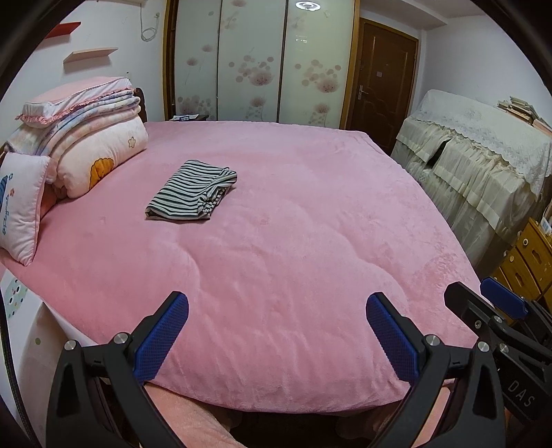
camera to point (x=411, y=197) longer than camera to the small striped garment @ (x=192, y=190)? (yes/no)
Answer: yes
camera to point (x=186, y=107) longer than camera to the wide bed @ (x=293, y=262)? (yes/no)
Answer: yes
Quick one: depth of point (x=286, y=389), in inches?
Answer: 11.7in
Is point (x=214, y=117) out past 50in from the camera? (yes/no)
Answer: yes
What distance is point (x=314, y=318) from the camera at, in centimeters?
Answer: 39.9cm
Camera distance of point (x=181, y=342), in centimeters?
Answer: 34.4cm
